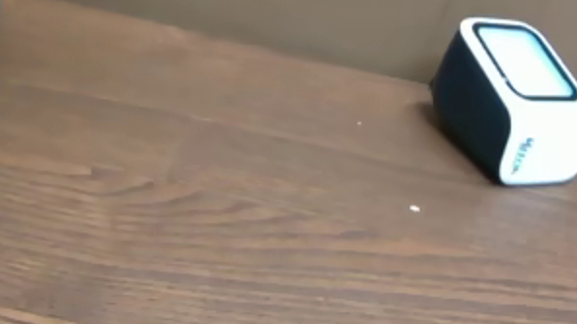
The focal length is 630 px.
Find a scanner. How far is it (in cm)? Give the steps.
Pixel: (517, 103)
Endpoints: (453, 39), (575, 175)
Size in pixels = √((575 − 453)² + (175 − 39)²) = 183 px
Real size ≈ 14.2 cm
Distance = focal length × real size / size in pixels = 630 × 14.2 / 183 = 48.9 cm
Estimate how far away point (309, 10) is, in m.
0.602
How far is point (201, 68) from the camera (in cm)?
54.7
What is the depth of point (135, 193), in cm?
38.5
